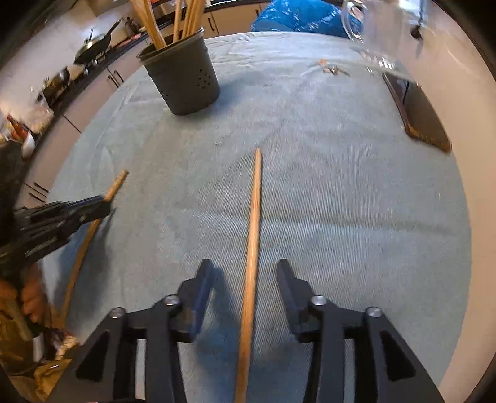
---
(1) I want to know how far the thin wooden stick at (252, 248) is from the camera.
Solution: About 5 inches
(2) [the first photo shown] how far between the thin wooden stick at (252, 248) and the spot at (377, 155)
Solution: About 6 inches
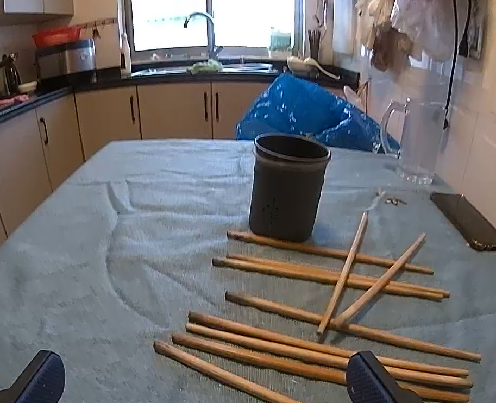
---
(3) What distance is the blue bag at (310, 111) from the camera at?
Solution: About 37 inches
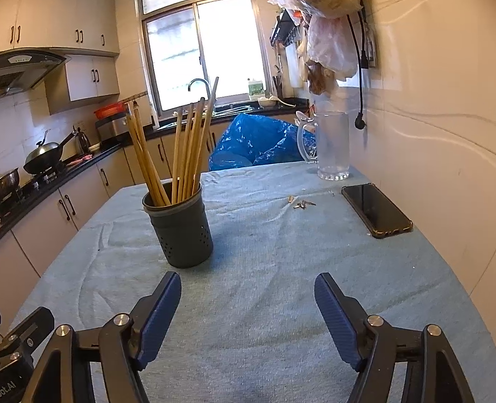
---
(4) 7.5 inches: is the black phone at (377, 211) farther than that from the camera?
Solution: Yes
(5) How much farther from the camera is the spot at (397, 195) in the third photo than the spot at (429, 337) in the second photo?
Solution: 10 inches
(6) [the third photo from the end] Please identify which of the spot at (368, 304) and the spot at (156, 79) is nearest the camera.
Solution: The spot at (368, 304)
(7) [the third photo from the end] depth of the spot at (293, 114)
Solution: About 7 inches
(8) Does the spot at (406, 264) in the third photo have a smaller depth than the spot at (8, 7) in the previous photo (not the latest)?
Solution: Yes
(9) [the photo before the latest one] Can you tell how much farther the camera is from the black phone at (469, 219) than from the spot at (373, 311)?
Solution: About 7 inches
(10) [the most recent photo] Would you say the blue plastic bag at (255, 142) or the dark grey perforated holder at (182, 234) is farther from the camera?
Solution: The blue plastic bag
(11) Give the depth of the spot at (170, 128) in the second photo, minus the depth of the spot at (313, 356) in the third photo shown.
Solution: 58 inches
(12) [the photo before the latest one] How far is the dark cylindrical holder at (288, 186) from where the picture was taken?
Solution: About 13 inches
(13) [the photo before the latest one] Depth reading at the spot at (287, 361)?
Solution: About 9 inches
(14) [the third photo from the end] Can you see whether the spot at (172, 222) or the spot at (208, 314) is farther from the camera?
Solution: The spot at (172, 222)
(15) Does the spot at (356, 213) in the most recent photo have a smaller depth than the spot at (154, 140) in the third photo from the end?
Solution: No
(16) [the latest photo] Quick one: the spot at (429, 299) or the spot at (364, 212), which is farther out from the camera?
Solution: The spot at (364, 212)
